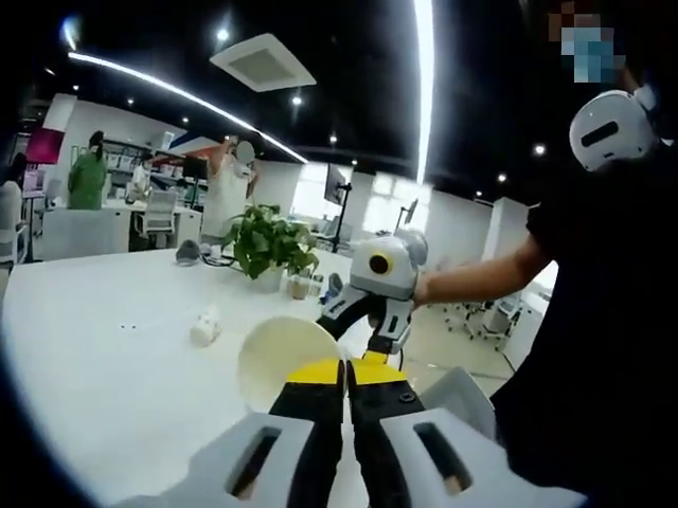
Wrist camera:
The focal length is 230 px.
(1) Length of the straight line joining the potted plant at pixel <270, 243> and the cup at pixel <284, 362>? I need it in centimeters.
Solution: 70.6 cm.
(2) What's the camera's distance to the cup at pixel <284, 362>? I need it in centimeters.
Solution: 12.6 cm.
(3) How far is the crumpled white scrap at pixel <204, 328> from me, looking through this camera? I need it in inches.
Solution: 16.2 in.
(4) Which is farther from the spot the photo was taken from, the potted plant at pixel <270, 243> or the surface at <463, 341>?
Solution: The surface at <463, 341>.
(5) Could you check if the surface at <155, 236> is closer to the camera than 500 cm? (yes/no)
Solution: Yes.
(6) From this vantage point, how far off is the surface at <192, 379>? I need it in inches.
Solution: 12.0 in.
